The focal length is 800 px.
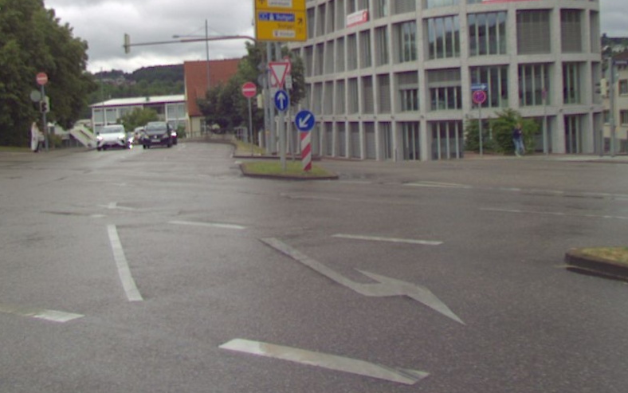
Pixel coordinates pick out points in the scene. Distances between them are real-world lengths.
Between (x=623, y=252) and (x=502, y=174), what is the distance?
13.6m

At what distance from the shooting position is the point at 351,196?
16.5 metres

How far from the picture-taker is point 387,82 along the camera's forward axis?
62.1m

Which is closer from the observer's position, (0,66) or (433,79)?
(0,66)

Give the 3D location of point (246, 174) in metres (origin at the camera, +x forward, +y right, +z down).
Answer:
(22.17, -1.89, -0.59)

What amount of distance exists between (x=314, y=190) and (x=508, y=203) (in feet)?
16.0

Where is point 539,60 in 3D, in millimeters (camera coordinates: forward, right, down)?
(55775, 15389, -9150)

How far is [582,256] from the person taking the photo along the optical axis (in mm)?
8272

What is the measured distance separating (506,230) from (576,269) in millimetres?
2816

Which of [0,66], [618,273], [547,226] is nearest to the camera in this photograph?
[618,273]

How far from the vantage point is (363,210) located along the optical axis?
1389 centimetres

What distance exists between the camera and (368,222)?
12.3 metres

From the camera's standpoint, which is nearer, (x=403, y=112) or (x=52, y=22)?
(x=52, y=22)

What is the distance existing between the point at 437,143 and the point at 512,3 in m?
10.6

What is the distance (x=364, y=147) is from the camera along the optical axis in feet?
217

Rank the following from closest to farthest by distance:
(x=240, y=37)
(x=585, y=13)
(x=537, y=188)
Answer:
(x=537, y=188) → (x=240, y=37) → (x=585, y=13)

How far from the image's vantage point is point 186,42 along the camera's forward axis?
36170mm

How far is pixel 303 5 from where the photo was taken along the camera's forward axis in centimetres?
2406

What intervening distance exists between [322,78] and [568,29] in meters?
23.6

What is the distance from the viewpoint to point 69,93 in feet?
190

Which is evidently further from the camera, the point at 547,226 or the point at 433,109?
the point at 433,109

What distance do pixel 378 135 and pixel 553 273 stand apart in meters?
55.6

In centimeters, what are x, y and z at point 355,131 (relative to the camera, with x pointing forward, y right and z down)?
(6799, 348, -548)
